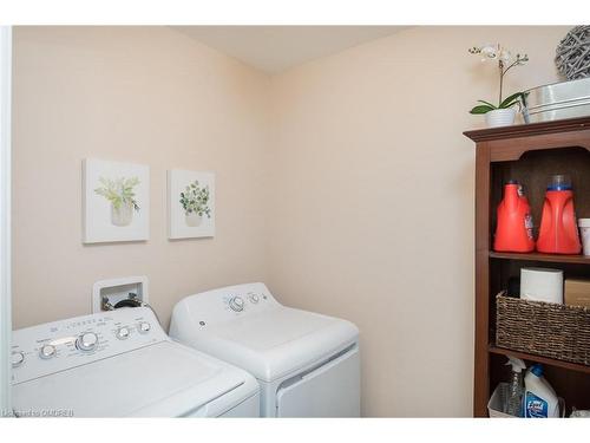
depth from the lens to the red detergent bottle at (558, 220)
Around 1.42 m.

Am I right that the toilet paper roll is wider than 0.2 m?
no

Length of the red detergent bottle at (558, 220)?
0.26 m end to end.

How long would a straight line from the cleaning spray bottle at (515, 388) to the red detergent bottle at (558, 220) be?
About 0.65 m apart.

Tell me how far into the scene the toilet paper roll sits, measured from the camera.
The camera is 1.42 m from the toilet paper roll.

